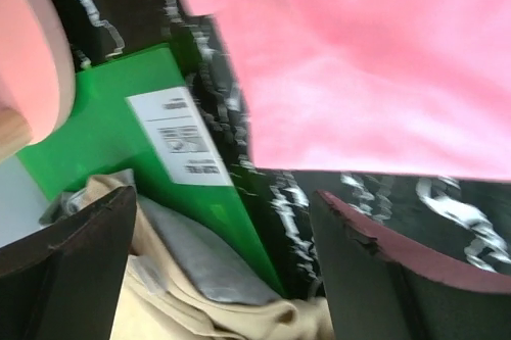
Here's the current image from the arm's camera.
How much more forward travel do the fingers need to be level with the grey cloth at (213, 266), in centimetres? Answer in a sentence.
Depth-wise, along the approach, the grey cloth at (213, 266) lies in front of the fingers by 2.5 centimetres.
